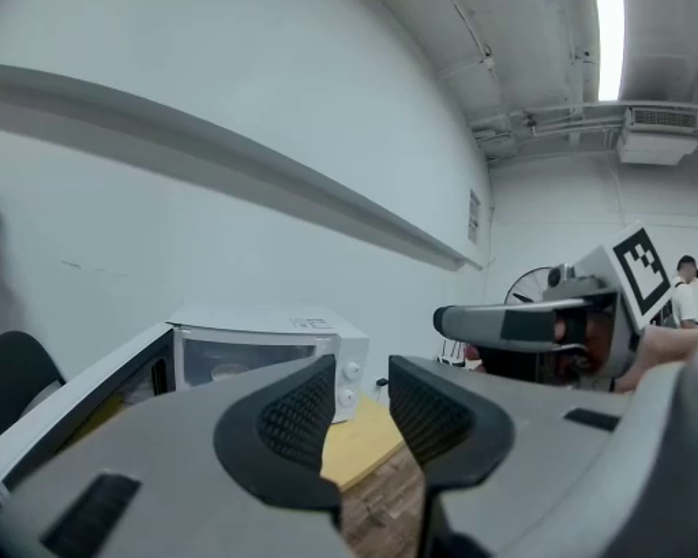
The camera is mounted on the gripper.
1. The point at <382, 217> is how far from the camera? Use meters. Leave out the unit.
1.186
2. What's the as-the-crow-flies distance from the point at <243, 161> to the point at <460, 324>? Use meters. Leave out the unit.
0.886
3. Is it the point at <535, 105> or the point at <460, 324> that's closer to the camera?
point at <460, 324>
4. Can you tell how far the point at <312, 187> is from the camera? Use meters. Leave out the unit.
0.899
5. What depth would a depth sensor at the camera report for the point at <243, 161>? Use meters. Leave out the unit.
0.685
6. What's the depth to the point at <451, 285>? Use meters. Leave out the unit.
2.076
